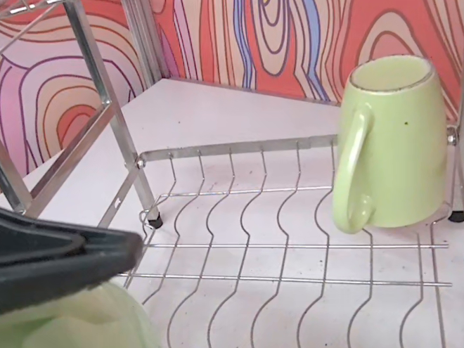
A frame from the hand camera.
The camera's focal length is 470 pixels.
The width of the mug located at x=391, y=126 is 8.0cm.
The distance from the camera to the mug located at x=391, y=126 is 32.9cm.
